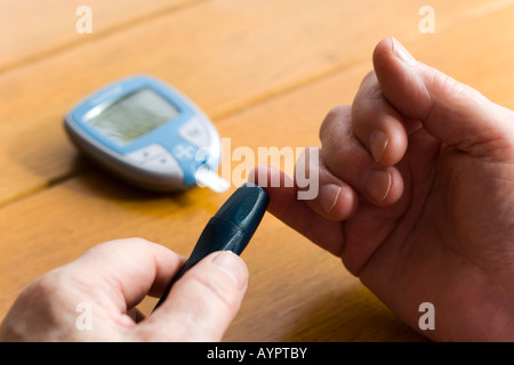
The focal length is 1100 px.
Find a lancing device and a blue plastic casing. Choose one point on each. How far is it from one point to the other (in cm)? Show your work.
Lancing device: at (227, 227), depth ≈ 40.6 cm
Blue plastic casing: at (153, 146), depth ≈ 50.0 cm
Offset in the image plane ≈ 4.9 cm
Depth offset = 50.0 − 40.6 = 9.4 cm
Straight-line distance = √(offset in the image plane² + depth offset²) = √(4.9² + 9.4²) = 10.6 cm
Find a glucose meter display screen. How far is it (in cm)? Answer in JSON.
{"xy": [131, 116], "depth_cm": 51.8}
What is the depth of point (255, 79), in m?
0.551
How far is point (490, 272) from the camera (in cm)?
42.5
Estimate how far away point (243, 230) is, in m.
0.408
